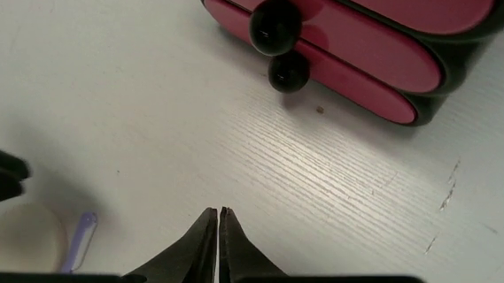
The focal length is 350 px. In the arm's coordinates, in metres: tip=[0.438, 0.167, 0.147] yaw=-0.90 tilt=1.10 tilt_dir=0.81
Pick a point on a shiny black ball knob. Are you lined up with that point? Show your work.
Shiny black ball knob: pixel (275, 19)
Spot straight below the gripper: (270, 231)
Offset right in the image ≈ 0.022 m
Offset up in the image ≈ 0.109 m
Image right, in the arm's axes = (cos(yaw), sin(yaw)) = (cos(-0.90), sin(-0.90)) = (0.622, -0.783)
Image up, in the arm's axes = (-sin(yaw), cos(yaw)) = (0.783, 0.622)
Move = offset right × image right + offset up × image up = 0.022 × (0.622, -0.783) + 0.109 × (0.783, 0.622) = (0.099, 0.051) m
Goal = tip + move = (0.438, 0.167) + (0.099, 0.051) = (0.537, 0.218) m
Length of the move = √(0.099² + 0.051²) = 0.111 m
Lined up (within 0.02 m)? 0.111 ≥ 0.02, so no
